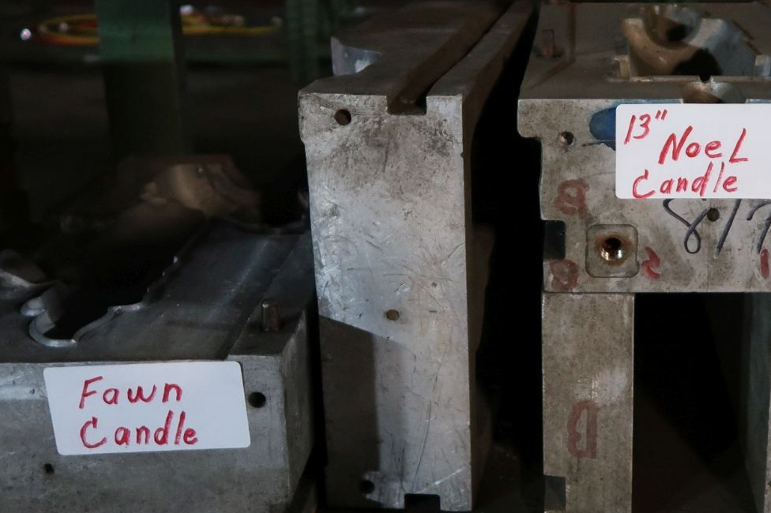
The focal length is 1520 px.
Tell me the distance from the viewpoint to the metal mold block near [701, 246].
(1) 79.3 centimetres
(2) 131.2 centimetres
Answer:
(1)
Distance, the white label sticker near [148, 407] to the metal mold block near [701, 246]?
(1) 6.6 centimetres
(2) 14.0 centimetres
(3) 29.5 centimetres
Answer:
(3)
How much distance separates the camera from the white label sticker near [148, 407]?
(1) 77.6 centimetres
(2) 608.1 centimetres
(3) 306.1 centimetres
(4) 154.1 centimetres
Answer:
(1)
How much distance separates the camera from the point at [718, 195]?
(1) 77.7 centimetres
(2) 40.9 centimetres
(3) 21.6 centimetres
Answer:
(1)
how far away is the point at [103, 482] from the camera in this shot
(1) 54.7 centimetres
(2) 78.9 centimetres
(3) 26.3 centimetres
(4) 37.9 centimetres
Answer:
(2)
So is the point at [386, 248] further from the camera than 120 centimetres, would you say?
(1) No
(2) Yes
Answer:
(1)
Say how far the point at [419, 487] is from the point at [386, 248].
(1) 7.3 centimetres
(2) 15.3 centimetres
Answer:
(2)
